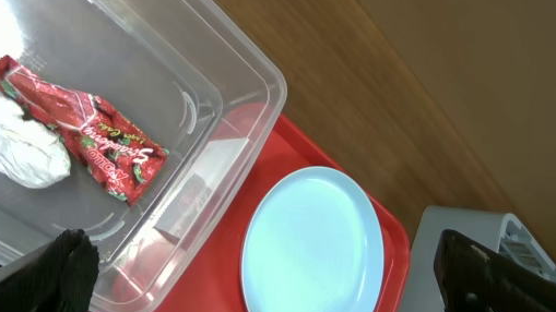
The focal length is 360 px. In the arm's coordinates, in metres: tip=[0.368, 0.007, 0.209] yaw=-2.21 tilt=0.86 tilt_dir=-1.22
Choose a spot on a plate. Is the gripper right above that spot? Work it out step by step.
Plate: at (312, 256)
Spot straight below the gripper: (112, 218)
Gap right in the picture ~ 0.202 m
Gap up in the picture ~ -0.039 m
Picture right, in the arm's axes = (cos(yaw), sin(yaw)) = (cos(-2.21), sin(-2.21)) = (-0.597, -0.803)
Picture up, in the arm's axes = (-sin(yaw), cos(yaw)) = (0.803, -0.597)
Move = gap right * picture right + gap up * picture up = 0.202 * (-0.597, -0.803) + (-0.039) * (0.803, -0.597) = (-0.152, -0.139) m
Goal = tip + move = (0.368, 0.007) + (-0.152, -0.139) = (0.216, -0.132) m
Length of the move = sqrt((-0.152)**2 + (-0.139)**2) = 0.206 m
Lined up (within 0.02 m)? 0.206 >= 0.02, so no
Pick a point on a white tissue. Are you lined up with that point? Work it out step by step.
White tissue: at (31, 155)
Spot straight below the gripper: (112, 218)
Gap right in the picture ~ -0.059 m
Gap up in the picture ~ 0.041 m
Picture right, in the arm's axes = (cos(yaw), sin(yaw)) = (cos(-2.21), sin(-2.21)) = (-0.597, -0.803)
Picture up, in the arm's axes = (-sin(yaw), cos(yaw)) = (0.803, -0.597)
Move = gap right * picture right + gap up * picture up = -0.059 * (-0.597, -0.803) + 0.041 * (0.803, -0.597) = (0.068, 0.023) m
Goal = tip + move = (0.368, 0.007) + (0.068, 0.023) = (0.436, 0.030) m
Length of the move = sqrt(0.068**2 + 0.023**2) = 0.072 m
Lined up (within 0.02 m)? 0.072 >= 0.02, so no
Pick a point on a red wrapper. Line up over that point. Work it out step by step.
Red wrapper: at (123, 158)
Spot straight below the gripper: (112, 218)
Gap right in the picture ~ 0.001 m
Gap up in the picture ~ 0.046 m
Picture right, in the arm's axes = (cos(yaw), sin(yaw)) = (cos(-2.21), sin(-2.21)) = (-0.597, -0.803)
Picture up, in the arm's axes = (-sin(yaw), cos(yaw)) = (0.803, -0.597)
Move = gap right * picture right + gap up * picture up = 0.001 * (-0.597, -0.803) + 0.046 * (0.803, -0.597) = (0.036, -0.028) m
Goal = tip + move = (0.368, 0.007) + (0.036, -0.028) = (0.404, -0.021) m
Length of the move = sqrt(0.036**2 + (-0.028)**2) = 0.046 m
Lined up before the move (within 0.02 m)? 0.046 >= 0.02, so no
